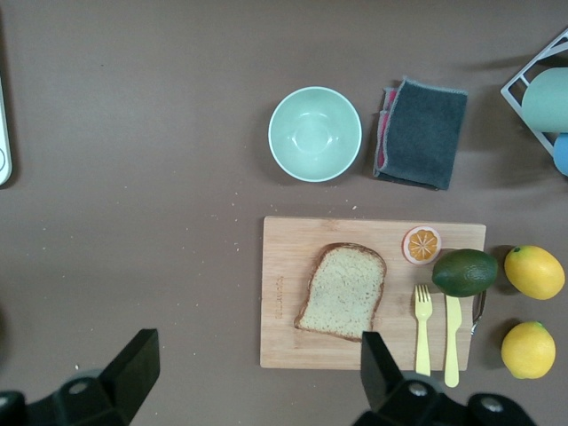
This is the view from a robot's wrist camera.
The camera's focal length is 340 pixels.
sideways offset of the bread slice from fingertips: right: 0.102 m
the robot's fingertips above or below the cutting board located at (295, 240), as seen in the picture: below
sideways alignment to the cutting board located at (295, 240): right: 0.027 m
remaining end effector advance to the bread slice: 0.330 m
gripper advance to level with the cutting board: 0.338 m
